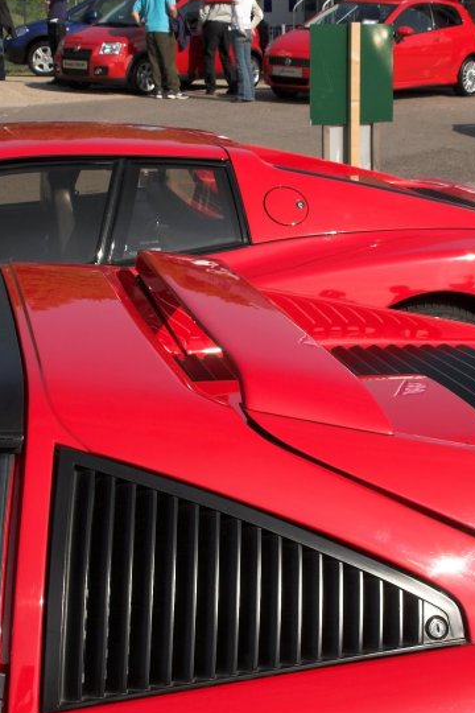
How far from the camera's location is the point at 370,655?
191cm

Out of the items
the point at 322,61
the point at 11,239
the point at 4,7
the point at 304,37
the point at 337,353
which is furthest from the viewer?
the point at 4,7

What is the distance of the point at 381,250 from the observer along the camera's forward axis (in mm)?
5268

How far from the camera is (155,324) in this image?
2.52m

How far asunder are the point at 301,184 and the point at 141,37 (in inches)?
643

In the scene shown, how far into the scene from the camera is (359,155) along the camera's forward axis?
8.78m

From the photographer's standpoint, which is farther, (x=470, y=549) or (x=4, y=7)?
(x=4, y=7)

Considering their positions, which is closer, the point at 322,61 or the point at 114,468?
the point at 114,468

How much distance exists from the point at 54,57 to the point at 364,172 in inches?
708

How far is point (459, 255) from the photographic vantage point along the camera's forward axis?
5.24 metres

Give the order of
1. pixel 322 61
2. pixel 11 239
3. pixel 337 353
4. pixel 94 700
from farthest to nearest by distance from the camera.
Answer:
pixel 322 61
pixel 11 239
pixel 337 353
pixel 94 700

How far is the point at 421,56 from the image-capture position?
20.8 m

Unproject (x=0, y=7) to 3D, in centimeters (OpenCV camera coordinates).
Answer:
(-415, -612, 2386)

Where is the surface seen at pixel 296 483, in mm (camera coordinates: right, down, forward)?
(86, 185, 1968)

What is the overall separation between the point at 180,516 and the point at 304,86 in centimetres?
1870

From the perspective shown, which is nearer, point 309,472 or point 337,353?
point 309,472

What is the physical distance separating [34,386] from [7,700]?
0.47m

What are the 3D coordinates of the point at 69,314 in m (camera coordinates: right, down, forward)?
(-0.30, -0.08, 2.46)

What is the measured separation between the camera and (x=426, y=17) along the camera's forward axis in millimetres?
20917

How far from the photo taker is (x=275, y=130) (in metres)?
17.2

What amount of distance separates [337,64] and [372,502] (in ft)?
22.2

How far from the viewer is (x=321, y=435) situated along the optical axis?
206 centimetres

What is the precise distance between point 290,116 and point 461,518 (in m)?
17.0
